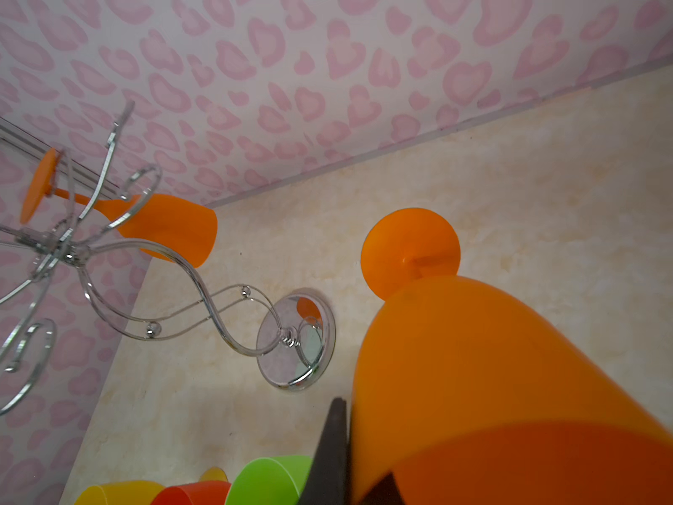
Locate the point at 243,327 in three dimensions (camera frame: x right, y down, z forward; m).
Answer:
(-0.176, 0.134, 0.547)

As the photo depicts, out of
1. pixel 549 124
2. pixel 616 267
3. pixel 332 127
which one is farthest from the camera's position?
pixel 332 127

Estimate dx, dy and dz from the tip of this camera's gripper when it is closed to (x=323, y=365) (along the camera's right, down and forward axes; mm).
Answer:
(-21, 108, 330)

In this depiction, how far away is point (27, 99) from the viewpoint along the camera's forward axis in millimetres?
587

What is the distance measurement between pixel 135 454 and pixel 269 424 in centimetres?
31.9

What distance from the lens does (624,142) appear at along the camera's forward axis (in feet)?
1.161

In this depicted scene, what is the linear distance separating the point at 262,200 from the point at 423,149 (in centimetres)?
38.0

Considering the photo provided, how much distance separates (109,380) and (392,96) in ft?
2.781

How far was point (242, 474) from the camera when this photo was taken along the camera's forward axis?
0.247m

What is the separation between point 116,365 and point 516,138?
945mm

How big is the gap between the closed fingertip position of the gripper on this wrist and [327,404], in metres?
0.347

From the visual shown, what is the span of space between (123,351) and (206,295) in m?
0.542

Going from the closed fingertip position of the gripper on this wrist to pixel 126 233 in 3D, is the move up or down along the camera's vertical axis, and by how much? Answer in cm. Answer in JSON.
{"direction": "up", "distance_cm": 7.1}

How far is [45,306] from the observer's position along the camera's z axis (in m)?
0.683

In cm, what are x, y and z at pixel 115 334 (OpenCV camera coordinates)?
(-60.2, 21.0, 79.2)

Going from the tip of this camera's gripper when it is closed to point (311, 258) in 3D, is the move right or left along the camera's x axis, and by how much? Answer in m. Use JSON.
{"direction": "left", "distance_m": 0.048}

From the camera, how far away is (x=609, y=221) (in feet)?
1.075

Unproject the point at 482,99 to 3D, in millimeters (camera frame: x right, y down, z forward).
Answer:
(251, -244, 474)

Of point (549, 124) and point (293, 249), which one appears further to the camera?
point (293, 249)

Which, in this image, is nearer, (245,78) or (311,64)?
(311,64)

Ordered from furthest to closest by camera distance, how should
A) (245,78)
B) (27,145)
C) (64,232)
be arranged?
1. (27,145)
2. (245,78)
3. (64,232)

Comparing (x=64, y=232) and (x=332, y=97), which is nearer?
(x=64, y=232)

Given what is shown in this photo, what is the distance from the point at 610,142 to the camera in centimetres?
36.2

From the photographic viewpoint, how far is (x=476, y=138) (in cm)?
46.5

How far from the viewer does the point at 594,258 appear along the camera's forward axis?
0.320m

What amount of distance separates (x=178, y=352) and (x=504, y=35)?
2.551ft

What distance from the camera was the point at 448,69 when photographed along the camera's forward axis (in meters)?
0.440
